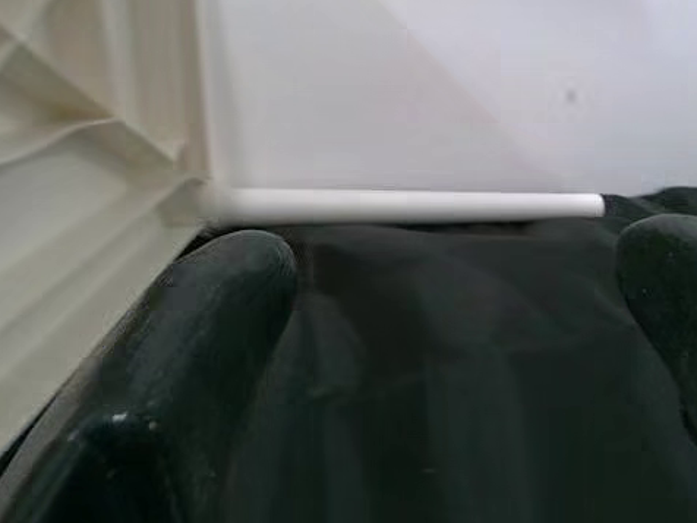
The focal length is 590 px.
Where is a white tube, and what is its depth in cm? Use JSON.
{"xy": [249, 207], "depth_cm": 52.7}
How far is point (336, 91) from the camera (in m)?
0.557
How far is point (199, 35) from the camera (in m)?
0.446
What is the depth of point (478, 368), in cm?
30.1
